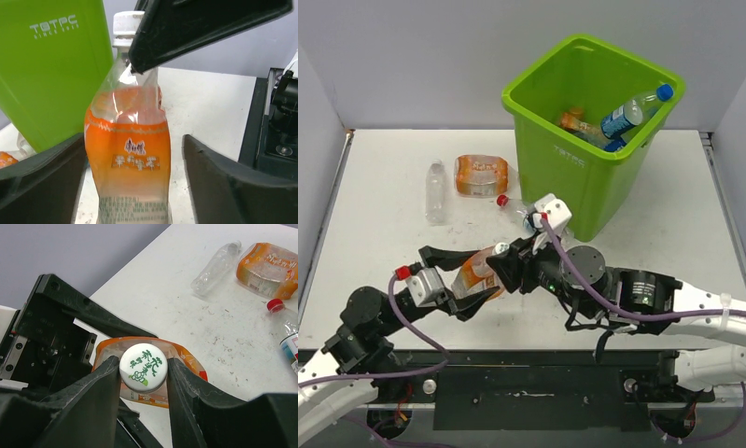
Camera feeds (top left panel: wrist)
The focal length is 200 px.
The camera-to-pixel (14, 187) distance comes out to 0.065 metres.
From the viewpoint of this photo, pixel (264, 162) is 0.435 metres away.
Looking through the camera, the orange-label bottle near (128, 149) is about 0.094 metres away.
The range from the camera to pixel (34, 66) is 0.351 metres.
